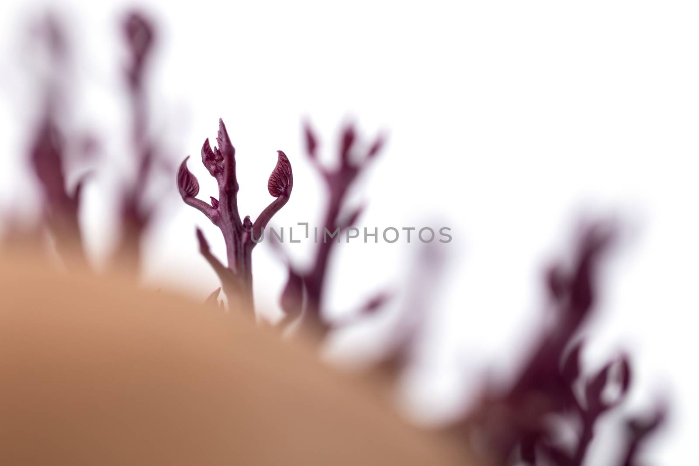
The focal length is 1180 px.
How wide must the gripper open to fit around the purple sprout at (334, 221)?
1.3 cm.
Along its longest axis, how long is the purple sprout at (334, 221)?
2.9 cm.
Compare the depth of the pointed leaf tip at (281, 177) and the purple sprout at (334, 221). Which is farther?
The purple sprout.
